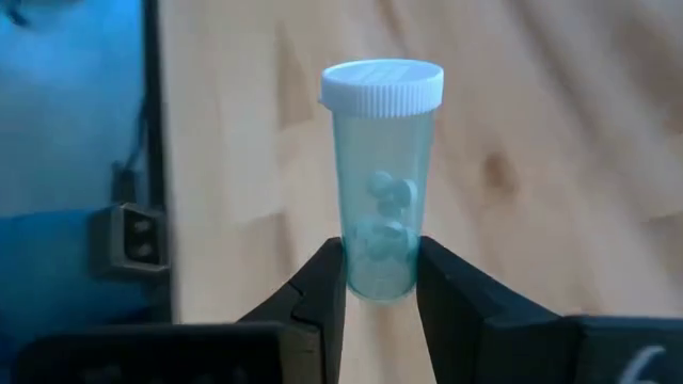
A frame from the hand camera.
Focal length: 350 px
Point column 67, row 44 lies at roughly 37.0 centimetres from the camera.
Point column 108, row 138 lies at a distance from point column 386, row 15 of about 28.0 centimetres.
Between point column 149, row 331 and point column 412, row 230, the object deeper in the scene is point column 412, row 230.
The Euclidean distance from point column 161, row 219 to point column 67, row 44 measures 26.5 centimetres.
